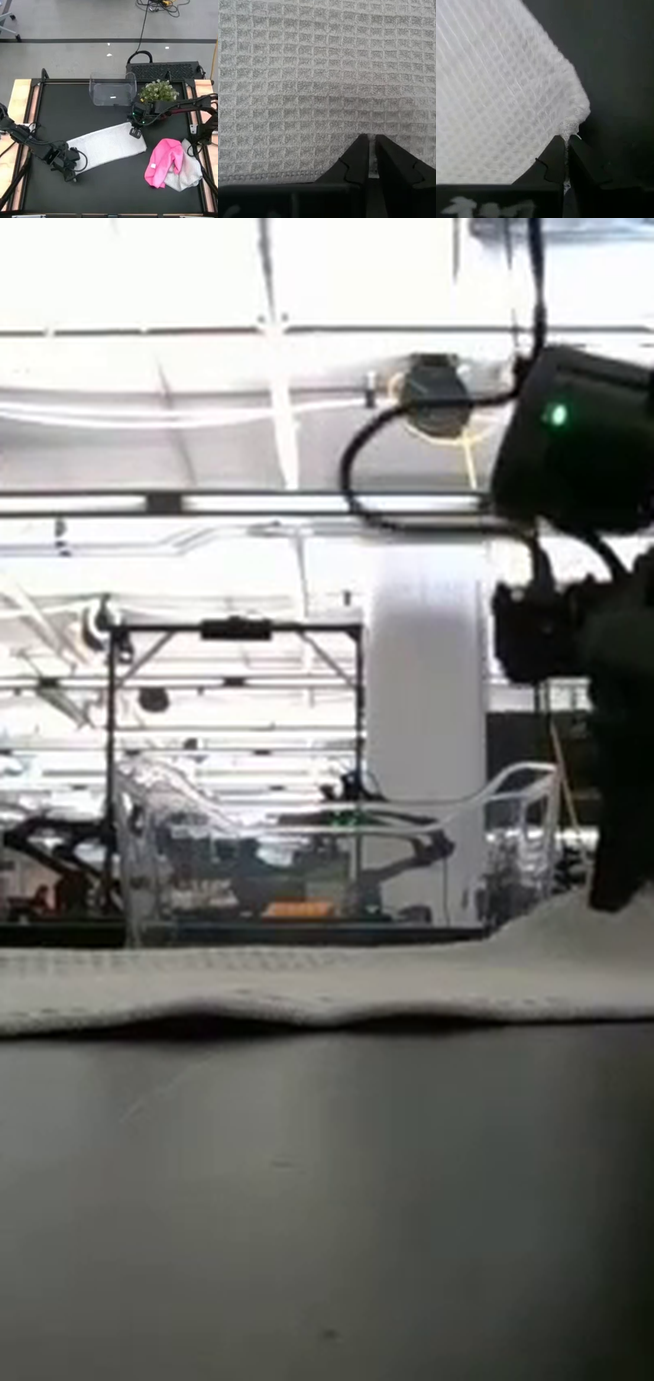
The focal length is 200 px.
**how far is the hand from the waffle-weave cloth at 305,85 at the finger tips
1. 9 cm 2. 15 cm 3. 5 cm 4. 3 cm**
3

